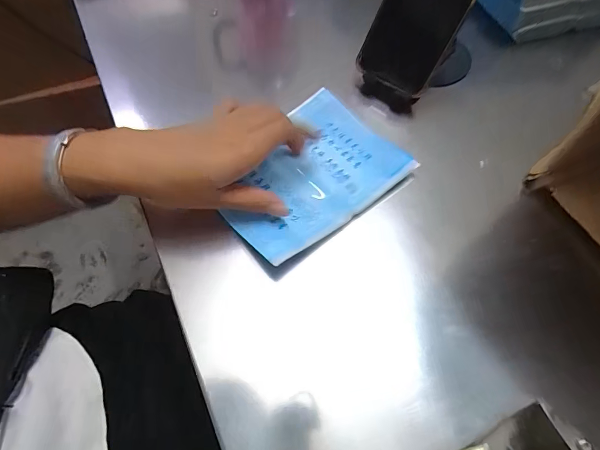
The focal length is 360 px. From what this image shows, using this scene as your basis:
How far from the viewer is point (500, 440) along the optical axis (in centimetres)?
25.3

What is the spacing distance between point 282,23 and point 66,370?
0.547 m

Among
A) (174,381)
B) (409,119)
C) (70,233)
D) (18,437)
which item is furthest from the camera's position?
(70,233)

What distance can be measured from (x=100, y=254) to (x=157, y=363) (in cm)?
84.8

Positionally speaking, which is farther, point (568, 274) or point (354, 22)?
point (354, 22)

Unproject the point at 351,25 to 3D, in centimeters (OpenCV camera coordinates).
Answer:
(9.6, -37.6, 67.1)

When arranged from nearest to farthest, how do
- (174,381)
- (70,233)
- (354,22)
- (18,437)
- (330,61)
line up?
(18,437) < (174,381) < (354,22) < (330,61) < (70,233)

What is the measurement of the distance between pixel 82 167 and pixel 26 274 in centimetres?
18.8

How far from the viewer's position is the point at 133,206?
1.125 metres

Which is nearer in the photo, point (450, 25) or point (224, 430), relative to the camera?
point (450, 25)

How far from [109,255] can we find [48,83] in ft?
1.707

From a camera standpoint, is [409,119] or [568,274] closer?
[568,274]

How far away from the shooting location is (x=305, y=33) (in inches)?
24.94

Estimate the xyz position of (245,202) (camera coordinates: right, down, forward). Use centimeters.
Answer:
(-4.1, -1.7, 26.8)

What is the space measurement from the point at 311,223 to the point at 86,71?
0.792 metres

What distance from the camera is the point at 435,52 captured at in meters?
0.323

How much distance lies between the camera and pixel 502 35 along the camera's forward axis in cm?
39.8

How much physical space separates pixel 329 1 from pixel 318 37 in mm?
95

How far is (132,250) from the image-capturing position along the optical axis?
1131mm

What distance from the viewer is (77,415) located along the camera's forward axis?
0.293 meters

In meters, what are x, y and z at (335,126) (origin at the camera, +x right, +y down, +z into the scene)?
(0.035, -0.095, 0.345)

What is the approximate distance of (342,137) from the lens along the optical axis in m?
0.338

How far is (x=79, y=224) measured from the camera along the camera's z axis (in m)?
1.146
